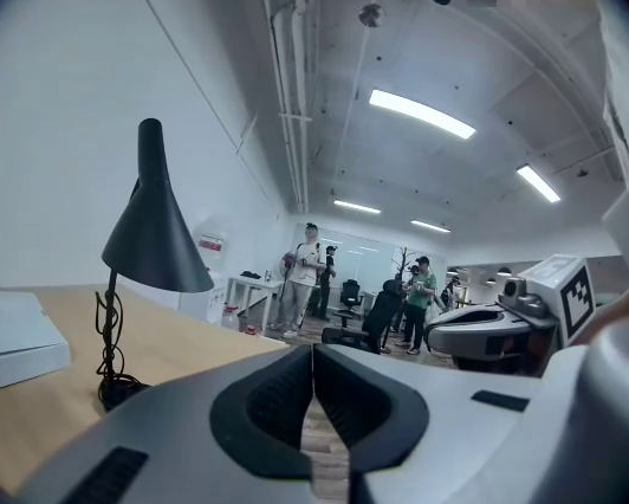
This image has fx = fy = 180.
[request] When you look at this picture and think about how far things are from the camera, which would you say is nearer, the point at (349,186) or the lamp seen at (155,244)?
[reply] lamp seen at (155,244)
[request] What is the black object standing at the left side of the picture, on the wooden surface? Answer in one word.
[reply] Lamp
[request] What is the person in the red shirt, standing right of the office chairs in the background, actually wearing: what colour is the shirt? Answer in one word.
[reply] Green
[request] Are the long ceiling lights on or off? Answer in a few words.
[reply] They are on
